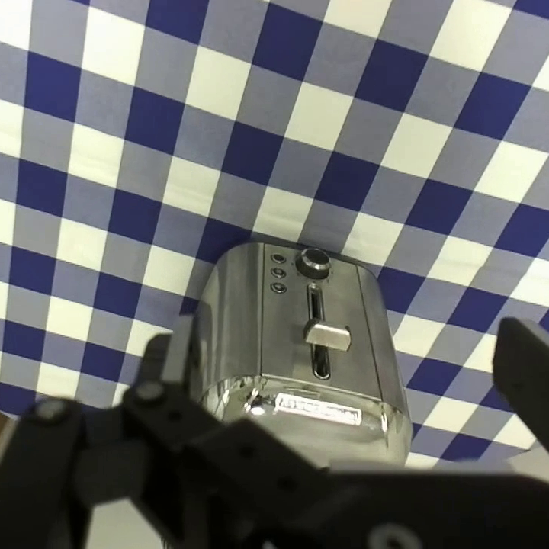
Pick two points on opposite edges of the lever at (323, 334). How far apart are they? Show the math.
Physical size: about 3.2 cm
Edges: (304, 330), (350, 340)
Size in the image = sqrt((350 - 304)^2 + (340 - 330)^2) = 47 px
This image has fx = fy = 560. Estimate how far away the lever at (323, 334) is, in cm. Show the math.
Depth = focal length * physical size / size in the image = 560 * 3.2 / 47 = 38.1 cm
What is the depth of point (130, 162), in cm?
45.8
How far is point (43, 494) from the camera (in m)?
0.086
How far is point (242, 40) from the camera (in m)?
0.405
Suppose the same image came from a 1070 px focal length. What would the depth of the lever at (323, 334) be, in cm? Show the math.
Depth = focal length * physical size / size in the image = 1070 * 3.2 / 47 = 72.9 cm
